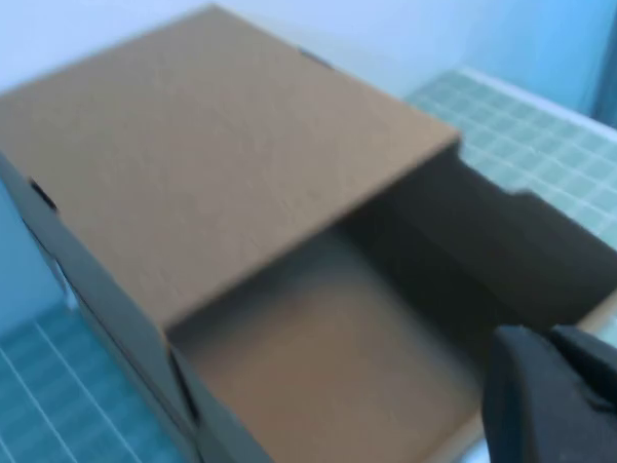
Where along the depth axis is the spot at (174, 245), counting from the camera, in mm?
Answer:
413 mm
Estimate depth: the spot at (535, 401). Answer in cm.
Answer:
8.9 cm
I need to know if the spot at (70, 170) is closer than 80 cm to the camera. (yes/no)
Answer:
yes
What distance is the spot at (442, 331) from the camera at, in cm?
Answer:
54.8 cm
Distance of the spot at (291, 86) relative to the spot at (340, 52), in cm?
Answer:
29.7 cm
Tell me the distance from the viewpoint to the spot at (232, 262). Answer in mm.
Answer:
395 mm
